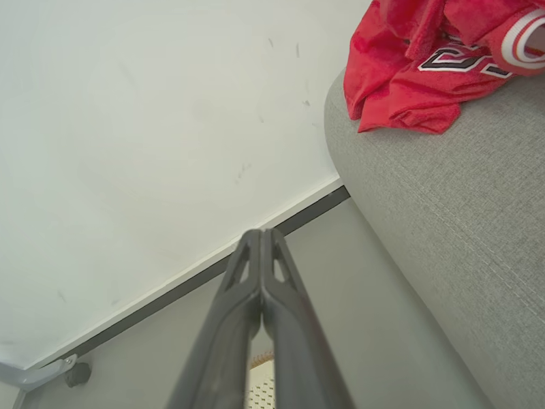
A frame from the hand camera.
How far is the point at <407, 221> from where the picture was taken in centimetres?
29.6 centimeters.

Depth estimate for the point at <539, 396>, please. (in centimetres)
17.6 centimeters.

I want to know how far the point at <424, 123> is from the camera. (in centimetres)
27.5 centimeters.

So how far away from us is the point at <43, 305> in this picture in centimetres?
81.3 centimeters.

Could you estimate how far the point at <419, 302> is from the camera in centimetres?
53.0 centimeters.

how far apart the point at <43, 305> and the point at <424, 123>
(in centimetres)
95.1 centimeters.

